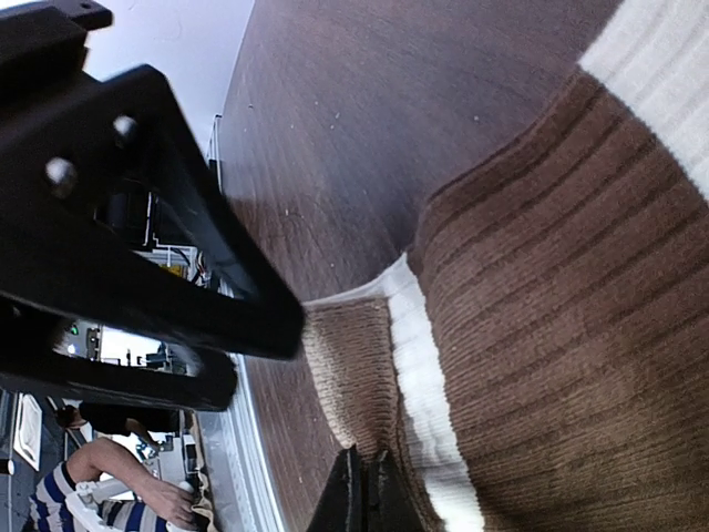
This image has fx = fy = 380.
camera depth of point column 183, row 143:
8 cm
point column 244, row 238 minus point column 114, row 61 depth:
-33 cm
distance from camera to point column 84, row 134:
6 cm
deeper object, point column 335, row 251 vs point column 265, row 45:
point column 265, row 45
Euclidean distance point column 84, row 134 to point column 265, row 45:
28 cm
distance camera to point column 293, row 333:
9 cm
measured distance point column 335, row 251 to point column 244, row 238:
5 cm
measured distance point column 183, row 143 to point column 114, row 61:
53 cm
